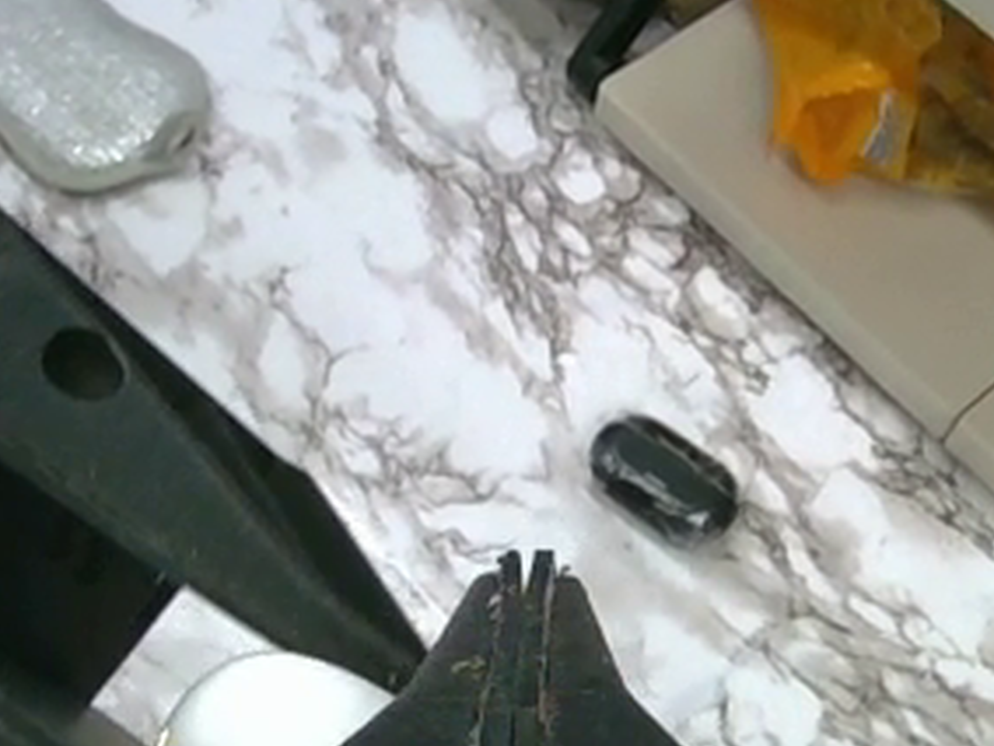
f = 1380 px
Input: How broad is the small black rounded earbud located at (666, 481)?
(1) 3.8 cm (2) 5.5 cm
Output: (1) 3.8 cm
Input: Estimate how far from the lens the small black rounded earbud located at (666, 481) is.
(1) 56.6 cm (2) 85.6 cm (3) 37.4 cm
Output: (1) 56.6 cm
Input: Report the longest visible dimension of the small black rounded earbud located at (666, 481).
(1) 6.5 cm (2) 3.0 cm (3) 14.3 cm
Output: (1) 6.5 cm
Input: So how far away from us is the polished marble-patterned worktop located at (404, 166) in this picture?
(1) 30.1 cm (2) 44.6 cm (3) 66.0 cm (4) 20.3 cm
Output: (3) 66.0 cm
